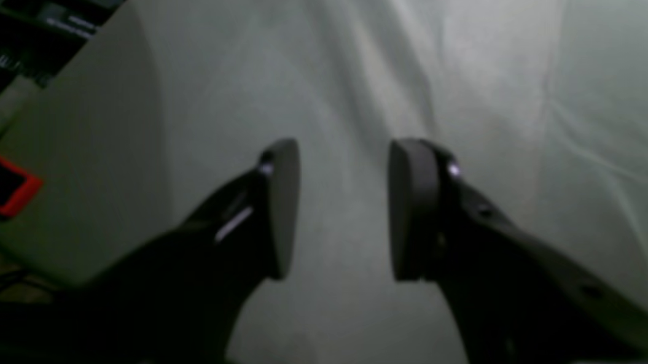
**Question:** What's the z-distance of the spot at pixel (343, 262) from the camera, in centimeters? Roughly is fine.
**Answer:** 20 cm.

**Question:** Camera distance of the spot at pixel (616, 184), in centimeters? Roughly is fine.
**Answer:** 22 cm.

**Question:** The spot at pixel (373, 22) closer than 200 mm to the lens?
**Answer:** No.

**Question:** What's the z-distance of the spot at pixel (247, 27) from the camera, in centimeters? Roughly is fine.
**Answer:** 28 cm.

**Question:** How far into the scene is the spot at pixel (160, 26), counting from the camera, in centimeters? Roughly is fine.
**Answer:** 28 cm.

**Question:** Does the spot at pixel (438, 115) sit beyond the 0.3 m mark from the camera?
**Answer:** No.

